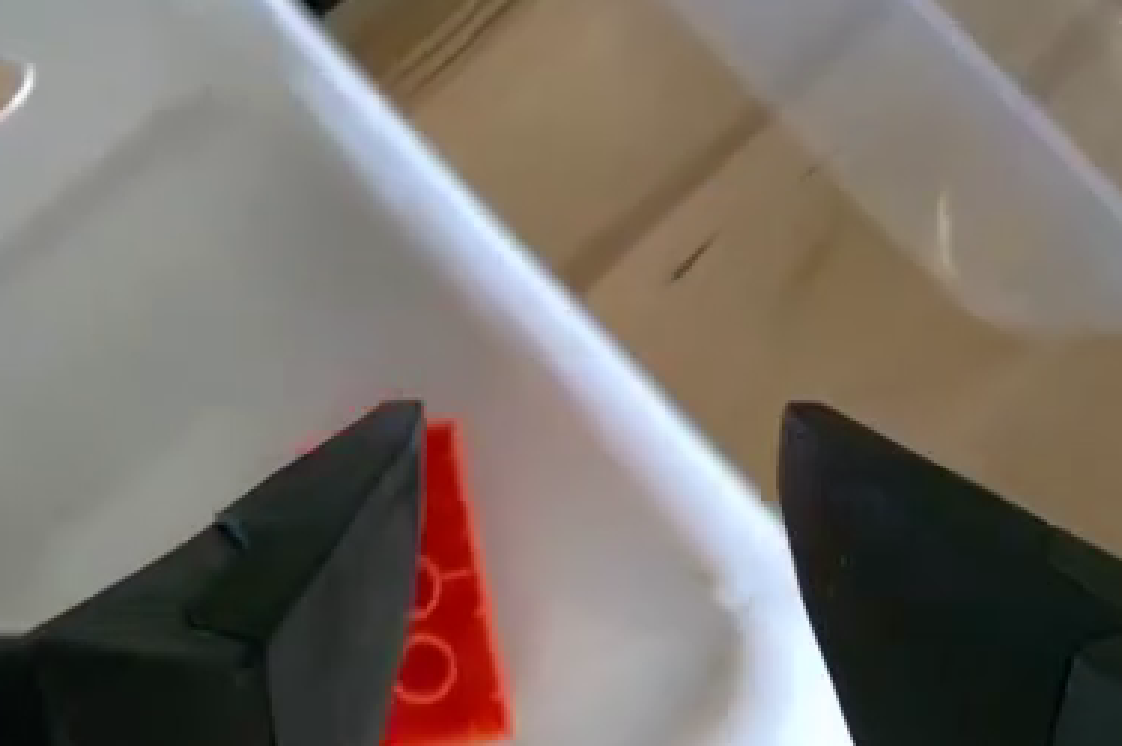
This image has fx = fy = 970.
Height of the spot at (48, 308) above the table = 0.000m
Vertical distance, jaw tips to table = 0.115m
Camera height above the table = 0.226m
